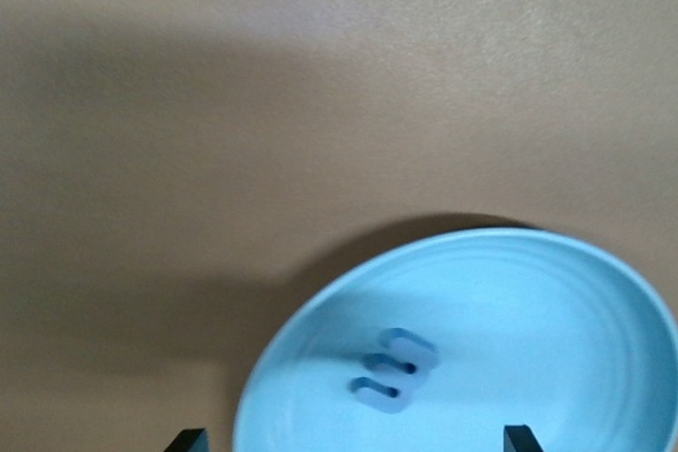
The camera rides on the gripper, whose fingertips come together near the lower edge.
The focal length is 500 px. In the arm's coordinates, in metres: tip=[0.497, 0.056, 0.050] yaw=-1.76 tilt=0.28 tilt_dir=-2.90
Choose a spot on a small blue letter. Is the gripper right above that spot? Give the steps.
Small blue letter: pixel (394, 369)
Going straight down, the gripper lands at: (348, 348)
Offset right in the image: about 0.019 m
Offset up in the image: about -0.009 m
Image right, in the arm's axes = (cos(yaw), sin(yaw)) = (cos(-1.76), sin(-1.76)) = (-0.188, -0.982)
Image up, in the arm's axes = (-sin(yaw), cos(yaw)) = (0.982, -0.188)
Move = offset right * image right + offset up * image up = 0.019 * (-0.188, -0.982) + (-0.009) * (0.982, -0.188) = (-0.012, -0.017) m
Target = tip + move = (0.497, 0.056) + (-0.012, -0.017) = (0.485, 0.039) m
Length of the move = sqrt((-0.012)^2 + (-0.017)^2) = 0.021 m
Lined up (within 0.02 m)? 0.021 >= 0.02, so no
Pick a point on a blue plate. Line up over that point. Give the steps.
Blue plate: pixel (541, 367)
Going straight down, the gripper lands at: (348, 348)
Offset right in the image: about 0.089 m
Offset up in the image: about -0.019 m
Image right, in the arm's axes = (cos(yaw), sin(yaw)) = (cos(-1.76), sin(-1.76)) = (-0.188, -0.982)
Image up, in the arm's axes = (-sin(yaw), cos(yaw)) = (0.982, -0.188)
Move = offset right * image right + offset up * image up = 0.089 * (-0.188, -0.982) + (-0.019) * (0.982, -0.188) = (-0.035, -0.084) m
Target = tip + move = (0.497, 0.056) + (-0.035, -0.084) = (0.462, -0.028) m
Length of the move = sqrt((-0.035)^2 + (-0.084)^2) = 0.091 m
Lined up before moving (within 0.02 m)? 0.091 >= 0.02, so no
